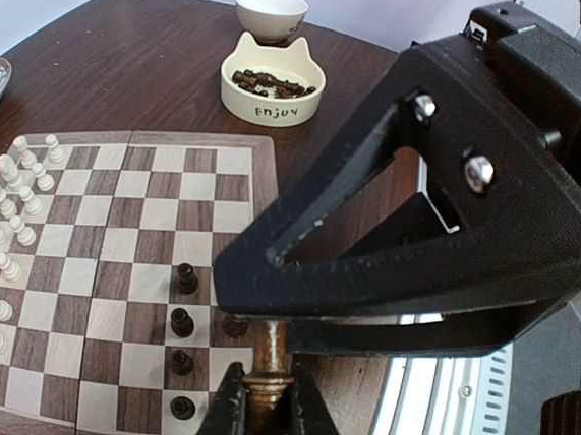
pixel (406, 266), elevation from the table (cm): 20.4
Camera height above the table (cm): 25.4
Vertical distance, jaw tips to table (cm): 14.9
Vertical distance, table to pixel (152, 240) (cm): 2.4
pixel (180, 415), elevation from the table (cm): 3.2
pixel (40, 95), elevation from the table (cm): 0.0
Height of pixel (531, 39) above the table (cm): 23.8
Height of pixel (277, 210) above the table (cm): 18.8
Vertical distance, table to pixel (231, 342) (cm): 2.3
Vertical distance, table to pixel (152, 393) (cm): 2.4
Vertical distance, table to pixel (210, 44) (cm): 0.0
